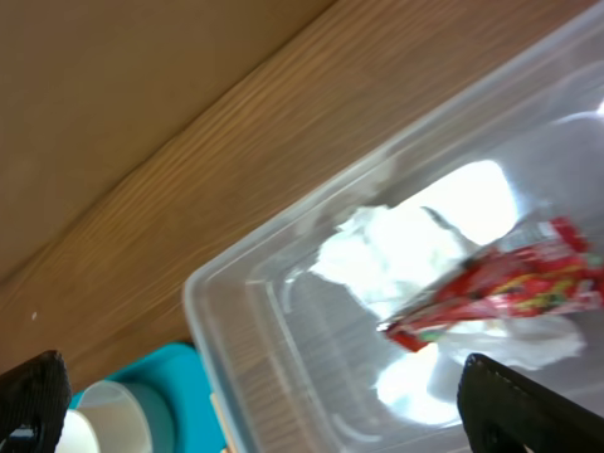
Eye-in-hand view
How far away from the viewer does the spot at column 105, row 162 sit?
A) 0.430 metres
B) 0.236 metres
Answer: A
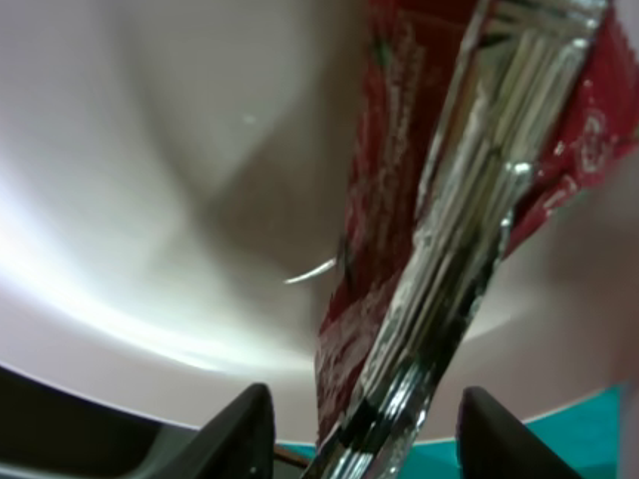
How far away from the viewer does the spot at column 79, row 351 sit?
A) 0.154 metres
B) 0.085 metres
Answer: A
